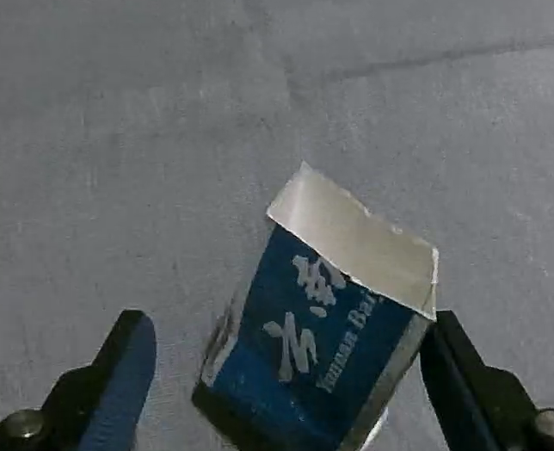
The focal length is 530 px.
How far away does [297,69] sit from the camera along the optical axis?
0.258 meters

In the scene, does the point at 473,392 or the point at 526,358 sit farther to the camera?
the point at 526,358

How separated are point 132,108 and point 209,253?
8.2 cm

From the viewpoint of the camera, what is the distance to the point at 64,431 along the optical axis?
3.01 inches

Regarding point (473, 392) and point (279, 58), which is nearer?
point (473, 392)

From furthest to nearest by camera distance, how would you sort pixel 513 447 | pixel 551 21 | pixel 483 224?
pixel 551 21
pixel 483 224
pixel 513 447

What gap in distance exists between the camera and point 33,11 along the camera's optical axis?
0.261 metres

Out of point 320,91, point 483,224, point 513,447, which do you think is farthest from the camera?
point 320,91

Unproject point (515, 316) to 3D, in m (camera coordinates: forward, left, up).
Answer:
(0.209, -0.102, -0.041)

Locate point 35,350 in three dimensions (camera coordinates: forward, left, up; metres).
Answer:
(0.182, 0.091, -0.049)

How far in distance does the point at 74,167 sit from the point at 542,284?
0.215 metres

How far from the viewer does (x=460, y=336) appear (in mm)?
100

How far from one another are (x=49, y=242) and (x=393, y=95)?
17.7 cm

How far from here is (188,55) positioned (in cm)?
25.5

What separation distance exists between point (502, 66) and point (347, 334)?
24.1cm

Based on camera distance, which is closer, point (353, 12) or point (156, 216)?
point (156, 216)

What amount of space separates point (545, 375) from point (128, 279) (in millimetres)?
177

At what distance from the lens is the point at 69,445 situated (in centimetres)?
7.3

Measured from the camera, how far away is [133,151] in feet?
0.741

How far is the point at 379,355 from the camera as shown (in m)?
0.100

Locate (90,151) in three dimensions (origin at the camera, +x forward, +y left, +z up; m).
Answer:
(0.223, 0.083, 0.032)

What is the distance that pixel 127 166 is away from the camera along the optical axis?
222mm

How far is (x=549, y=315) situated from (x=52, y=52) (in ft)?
0.899
